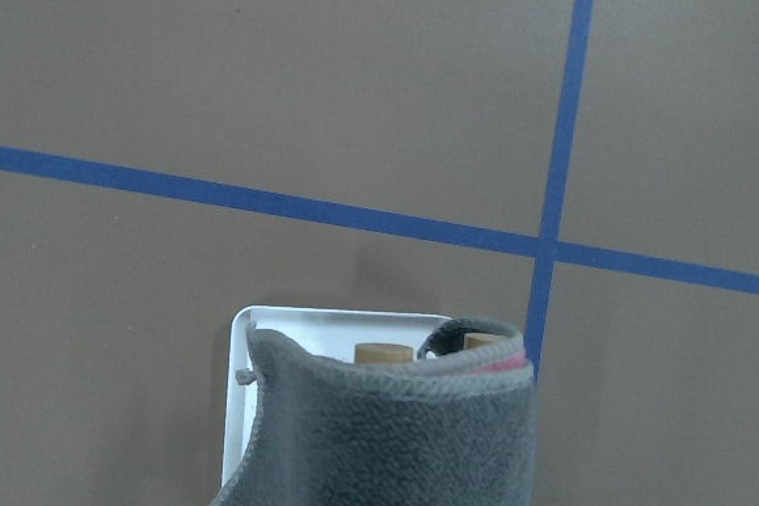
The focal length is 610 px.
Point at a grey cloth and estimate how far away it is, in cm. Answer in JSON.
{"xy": [382, 479], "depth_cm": 14.3}
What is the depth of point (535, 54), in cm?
29.3
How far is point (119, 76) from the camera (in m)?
0.258
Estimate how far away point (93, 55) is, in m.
0.256
